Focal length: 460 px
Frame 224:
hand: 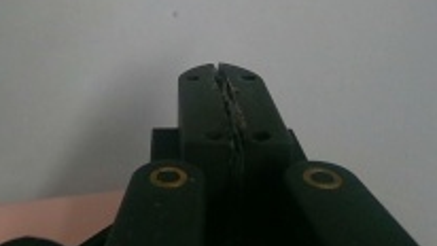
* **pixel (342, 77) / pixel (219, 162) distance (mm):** 81
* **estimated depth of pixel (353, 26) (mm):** 152
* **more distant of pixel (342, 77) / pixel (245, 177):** pixel (342, 77)
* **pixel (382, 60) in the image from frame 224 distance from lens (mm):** 152
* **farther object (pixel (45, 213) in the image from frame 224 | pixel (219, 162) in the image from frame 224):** pixel (45, 213) in the image from frame 224
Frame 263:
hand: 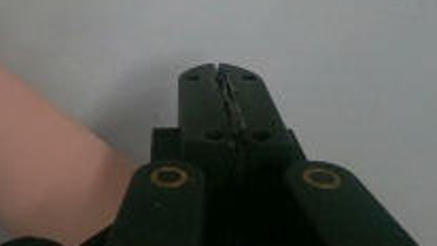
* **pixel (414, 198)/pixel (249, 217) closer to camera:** pixel (249, 217)
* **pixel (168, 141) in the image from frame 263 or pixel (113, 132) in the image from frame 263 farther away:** pixel (113, 132) in the image from frame 263
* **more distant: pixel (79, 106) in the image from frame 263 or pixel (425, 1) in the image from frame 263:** pixel (425, 1) in the image from frame 263
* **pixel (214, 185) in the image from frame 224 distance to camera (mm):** 79
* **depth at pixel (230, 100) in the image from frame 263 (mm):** 90
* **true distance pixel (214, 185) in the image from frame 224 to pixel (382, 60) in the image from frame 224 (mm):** 96
